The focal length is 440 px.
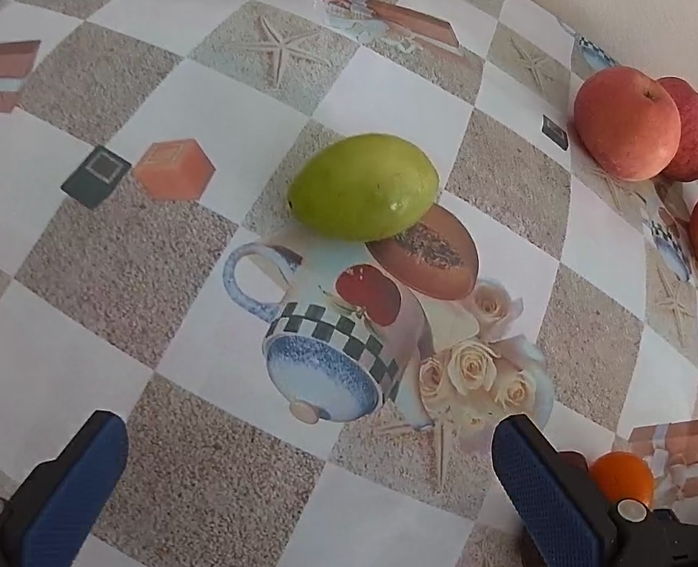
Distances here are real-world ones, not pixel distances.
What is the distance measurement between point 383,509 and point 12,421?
13.7 centimetres

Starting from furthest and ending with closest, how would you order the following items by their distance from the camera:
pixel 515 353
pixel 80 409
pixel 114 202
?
1. pixel 515 353
2. pixel 114 202
3. pixel 80 409

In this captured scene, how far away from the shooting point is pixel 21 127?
145mm

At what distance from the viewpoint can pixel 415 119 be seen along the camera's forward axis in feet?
0.67

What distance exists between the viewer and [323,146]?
0.604ft

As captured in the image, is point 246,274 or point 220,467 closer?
point 220,467

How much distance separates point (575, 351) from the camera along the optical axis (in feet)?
0.62

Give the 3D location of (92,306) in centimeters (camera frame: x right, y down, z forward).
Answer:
(-9.0, 0.8, 13.7)

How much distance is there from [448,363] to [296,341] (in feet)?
0.20

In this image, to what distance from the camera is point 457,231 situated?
189 mm

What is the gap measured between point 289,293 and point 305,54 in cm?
12.4

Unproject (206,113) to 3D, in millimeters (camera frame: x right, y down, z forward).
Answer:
(-60, -74, 173)

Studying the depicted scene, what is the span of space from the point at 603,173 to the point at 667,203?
8.4 centimetres

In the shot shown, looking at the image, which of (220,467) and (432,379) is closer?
(220,467)

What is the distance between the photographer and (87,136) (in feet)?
0.50

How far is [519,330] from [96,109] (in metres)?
0.21

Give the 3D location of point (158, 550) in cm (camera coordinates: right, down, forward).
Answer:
(-6.1, 9.0, 11.7)

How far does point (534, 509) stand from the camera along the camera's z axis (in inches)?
3.40

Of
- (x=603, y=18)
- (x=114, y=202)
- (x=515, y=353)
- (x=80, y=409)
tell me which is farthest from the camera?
(x=603, y=18)

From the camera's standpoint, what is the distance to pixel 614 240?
0.22 m

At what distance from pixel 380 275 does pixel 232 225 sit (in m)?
0.06

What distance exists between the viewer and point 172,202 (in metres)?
0.16

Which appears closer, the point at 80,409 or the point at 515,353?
the point at 80,409
